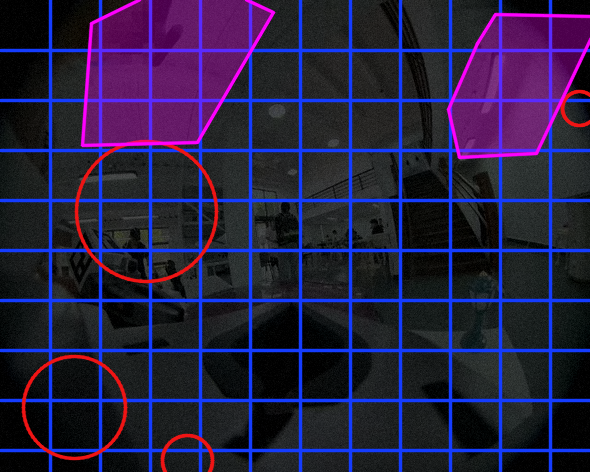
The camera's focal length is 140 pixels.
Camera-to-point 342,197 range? Somewhere near 6.70 m.
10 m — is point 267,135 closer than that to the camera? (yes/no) Yes.
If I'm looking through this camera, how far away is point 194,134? Maybe 1.57 m.
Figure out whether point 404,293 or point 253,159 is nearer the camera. I'd say point 404,293.
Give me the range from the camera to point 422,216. 2.51 m, roughly.
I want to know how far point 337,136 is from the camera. Somewhere near 6.40 m.
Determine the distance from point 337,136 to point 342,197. My estimate is 3.38 m.
